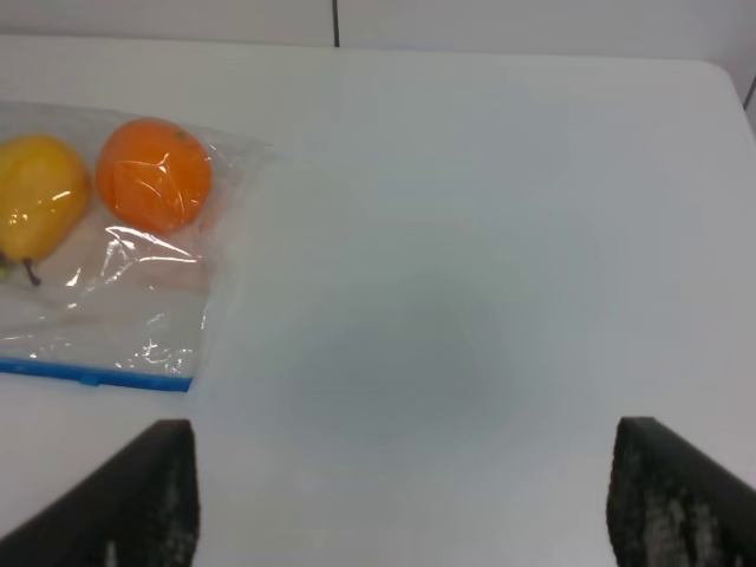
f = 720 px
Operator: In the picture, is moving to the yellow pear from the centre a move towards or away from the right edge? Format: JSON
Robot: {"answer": "away from"}
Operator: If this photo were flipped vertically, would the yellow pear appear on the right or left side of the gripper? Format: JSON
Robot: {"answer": "left"}
